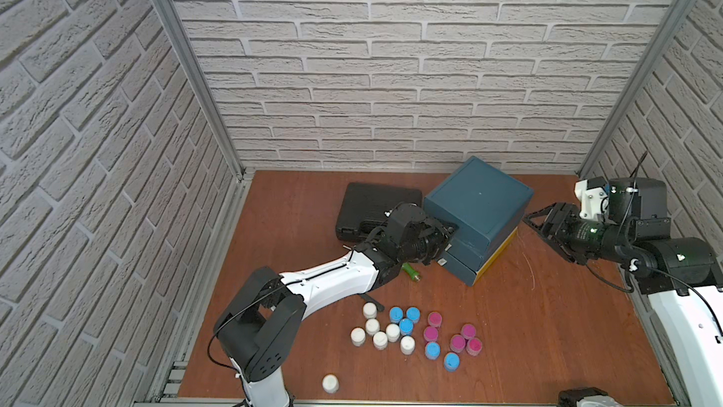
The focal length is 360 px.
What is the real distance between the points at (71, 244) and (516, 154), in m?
1.165
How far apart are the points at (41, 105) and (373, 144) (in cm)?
79.6
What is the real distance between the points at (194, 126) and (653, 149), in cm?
122.9
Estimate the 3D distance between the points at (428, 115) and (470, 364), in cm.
70.0
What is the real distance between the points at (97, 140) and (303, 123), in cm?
54.7
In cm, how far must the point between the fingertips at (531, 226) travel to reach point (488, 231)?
12.4
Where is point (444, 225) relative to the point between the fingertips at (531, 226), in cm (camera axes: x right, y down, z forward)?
-14.7, 0.4, 13.2
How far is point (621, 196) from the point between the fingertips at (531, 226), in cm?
20.1
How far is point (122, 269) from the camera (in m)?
0.731
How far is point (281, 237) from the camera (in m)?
1.077
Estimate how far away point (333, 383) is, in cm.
78.6
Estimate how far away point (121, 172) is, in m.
0.724
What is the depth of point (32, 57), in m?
0.539
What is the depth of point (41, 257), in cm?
56.0
